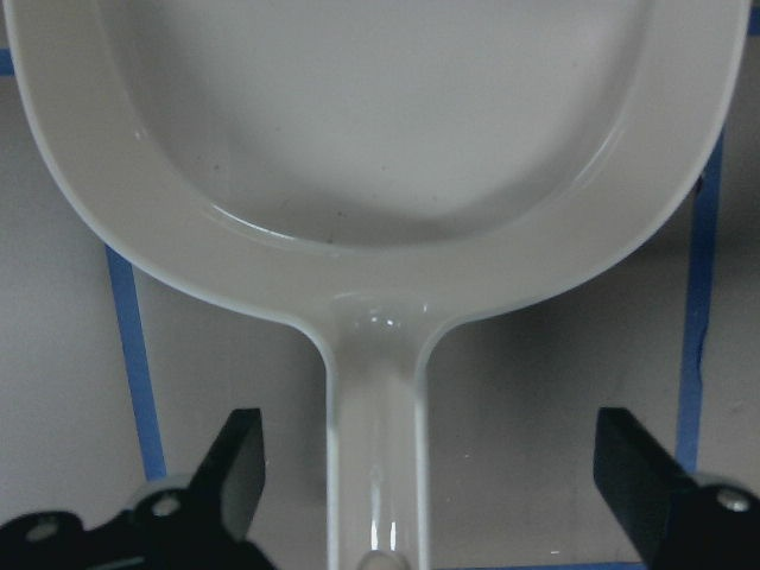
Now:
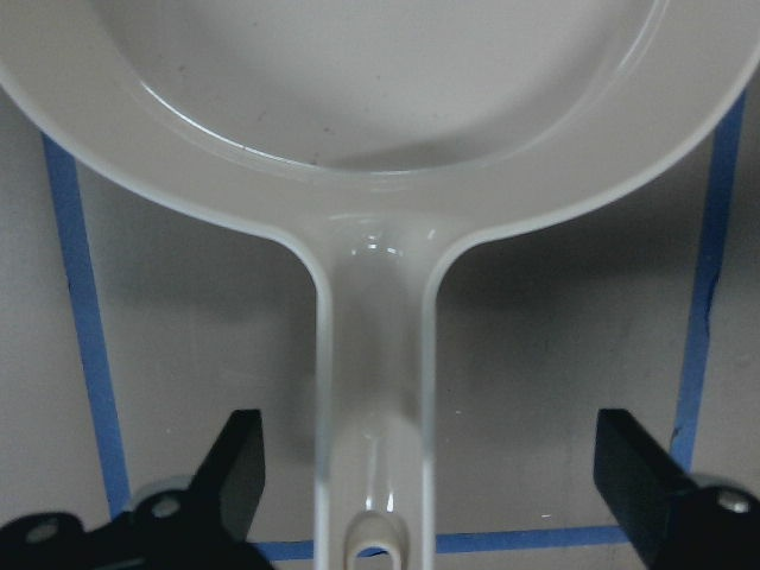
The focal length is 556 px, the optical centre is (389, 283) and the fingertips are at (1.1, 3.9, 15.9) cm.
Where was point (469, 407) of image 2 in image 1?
[477, 452]
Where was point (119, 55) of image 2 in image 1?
[164, 158]
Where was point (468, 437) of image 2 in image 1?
[477, 479]
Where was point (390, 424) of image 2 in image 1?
[391, 472]
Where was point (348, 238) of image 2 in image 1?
[352, 312]
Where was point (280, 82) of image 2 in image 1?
[300, 175]
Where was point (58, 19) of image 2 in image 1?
[114, 134]
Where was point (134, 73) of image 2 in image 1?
[177, 173]
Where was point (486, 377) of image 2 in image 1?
[491, 423]
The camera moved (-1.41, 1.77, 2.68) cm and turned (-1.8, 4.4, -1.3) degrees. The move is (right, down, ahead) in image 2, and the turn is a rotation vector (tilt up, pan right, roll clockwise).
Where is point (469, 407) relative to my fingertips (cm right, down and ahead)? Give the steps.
In image 1: (477, 452)
Lens distortion: small
With the camera's turn undone = (477, 452) rotated by (1.8, -4.4, 1.3) degrees = (430, 433)
Parallax in x = 430 - 469 = -39 px
Pixels from centre = 430 - 389 = 41 px
Depth = (focal length * move right - pixels from centre * move ahead) / parallax = (556 * (-1.41) - 41 * 2.68) / (-39) = (-783.96 - 109.88) / (-39) = -893.84 / (-39) = 22.9 cm
Right of the camera = (x - centre x) * depth / focal length = (469 - 389) * 22.9 / 556 = 3.3 cm
Down from the camera = (y - centre y) * depth / focal length = (407 - 283) * 22.9 / 556 = 5.1 cm
Offset = (right, down, depth) - fingertips = (3.3, 5.1, 22.9) - (1.1, 3.9, 15.9) = (2.2, 1.2, 7.0) cm
Would closing now pinch that exact spot? no
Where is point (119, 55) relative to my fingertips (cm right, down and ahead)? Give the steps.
In image 1: (164, 158)
Lens distortion: small
With the camera's turn undone = (164, 158) rotated by (1.8, -4.4, 1.3) degrees = (114, 129)
Parallax in y = 129 - 55 = 74 px
Pixels from centre = 129 - 283 = -154 px
Depth = (focal length * move down - pixels from centre * move ahead) / parallax = (556 * 1.77 - (-154) * 2.68) / 74 = (984.12 - (-412.72)) / 74 = 1396.84 / 74 = 18.9 cm
Right of the camera = (x - centre x) * depth / focal length = (119 - 389) * 18.9 / 556 = -9.2 cm
Down from the camera = (y - centre y) * depth / focal length = (55 - 283) * 18.9 / 556 = -7.8 cm
Offset = (right, down, depth) - fingertips = (-9.2, -7.8, 18.9) - (1.1, 3.9, 15.9) = (-10.3, -11.7, 3.0) cm
Would closing now pinch that exact spot? no
